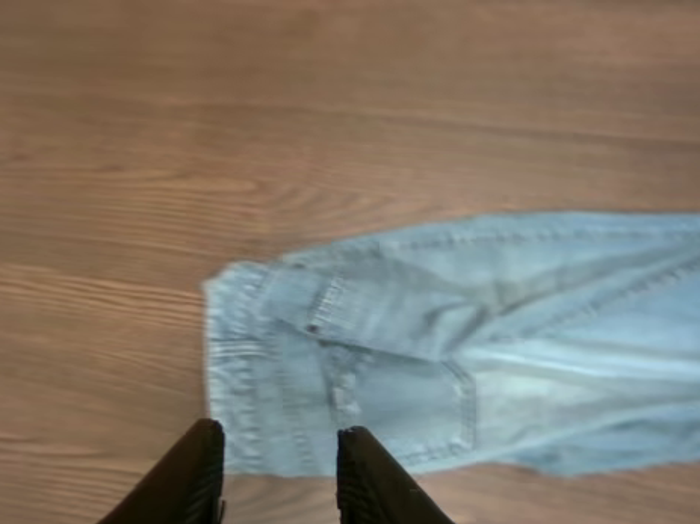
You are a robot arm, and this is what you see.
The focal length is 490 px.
what's the side-to-side gap from the fingers to the denim garment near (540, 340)
Reply in plain English.

Probably 23.7 cm right.

what's the forward distance to the denim garment from the fingertips along the approach axis
Reply in plain English.

31.0 cm from the fingertips.

